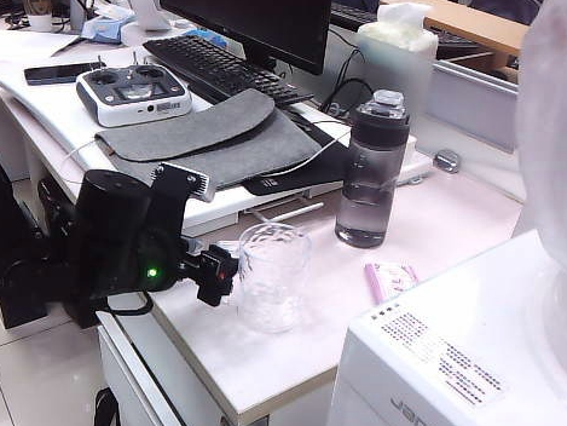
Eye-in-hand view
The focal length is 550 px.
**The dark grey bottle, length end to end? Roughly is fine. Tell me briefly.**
About 8 inches.

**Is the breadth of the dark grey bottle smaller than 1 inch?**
Nope

